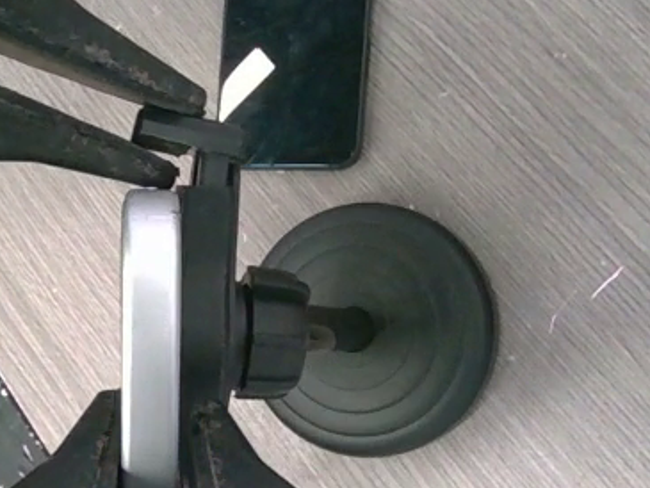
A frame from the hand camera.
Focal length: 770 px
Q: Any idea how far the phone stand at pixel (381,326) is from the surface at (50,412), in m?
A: 0.186 m or so.
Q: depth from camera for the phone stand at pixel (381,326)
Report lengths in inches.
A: Somewhere near 13.9 in.
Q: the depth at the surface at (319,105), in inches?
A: That's 14.6 in.
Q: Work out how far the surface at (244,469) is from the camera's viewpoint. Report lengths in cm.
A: The camera is 9.9 cm from the surface at (244,469).
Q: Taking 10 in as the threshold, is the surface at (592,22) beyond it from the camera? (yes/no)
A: yes
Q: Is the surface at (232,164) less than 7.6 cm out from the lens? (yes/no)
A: no
